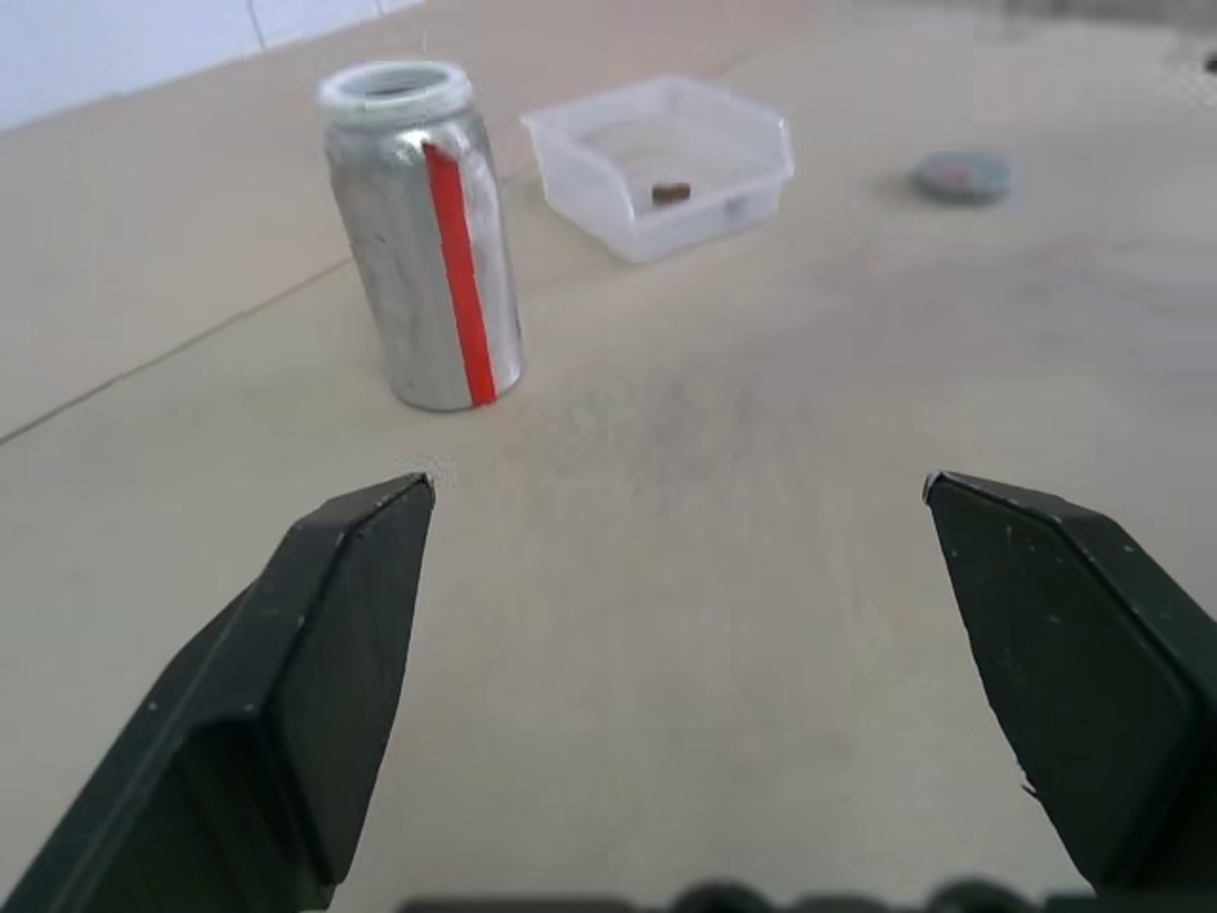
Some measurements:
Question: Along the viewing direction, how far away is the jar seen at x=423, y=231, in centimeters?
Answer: About 25.0 centimeters

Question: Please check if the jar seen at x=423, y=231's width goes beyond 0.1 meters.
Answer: No

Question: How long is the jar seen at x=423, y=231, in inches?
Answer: About 5.1 inches

